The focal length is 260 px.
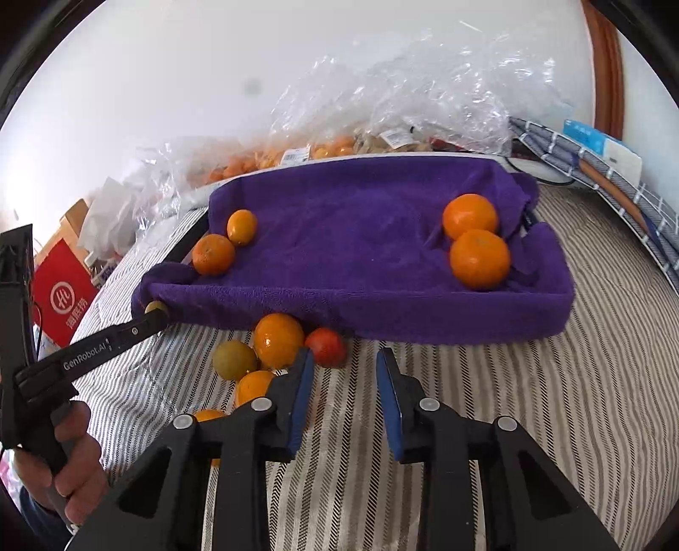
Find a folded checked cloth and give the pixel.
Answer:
(594, 165)

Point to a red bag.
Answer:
(64, 293)

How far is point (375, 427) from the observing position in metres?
0.119

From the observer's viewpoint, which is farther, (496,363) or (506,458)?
(496,363)

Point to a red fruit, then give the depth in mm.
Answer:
(331,346), 139 mm

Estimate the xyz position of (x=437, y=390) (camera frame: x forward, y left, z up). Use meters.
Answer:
(0.126, -0.050, -0.055)

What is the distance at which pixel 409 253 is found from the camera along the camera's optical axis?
193mm

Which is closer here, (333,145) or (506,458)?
(506,458)

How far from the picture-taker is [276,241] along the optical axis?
241 millimetres

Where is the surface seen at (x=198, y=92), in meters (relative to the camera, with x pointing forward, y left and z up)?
(0.349, 0.293, 0.394)

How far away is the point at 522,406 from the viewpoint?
0.347ft

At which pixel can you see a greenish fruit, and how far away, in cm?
[234,359], 14.1 cm

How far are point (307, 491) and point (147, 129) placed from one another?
2.351 ft

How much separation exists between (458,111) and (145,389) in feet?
1.523

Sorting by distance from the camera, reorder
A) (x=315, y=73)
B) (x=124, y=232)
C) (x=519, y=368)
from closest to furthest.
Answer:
(x=519, y=368) < (x=315, y=73) < (x=124, y=232)

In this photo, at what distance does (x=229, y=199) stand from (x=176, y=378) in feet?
0.733

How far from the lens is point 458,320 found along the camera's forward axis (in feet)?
0.412

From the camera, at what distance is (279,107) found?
364 mm

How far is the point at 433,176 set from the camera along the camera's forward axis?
0.254 m

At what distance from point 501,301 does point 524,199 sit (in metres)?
0.124

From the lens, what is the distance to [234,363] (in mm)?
141

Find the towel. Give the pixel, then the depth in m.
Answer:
(361, 237), 0.218 m
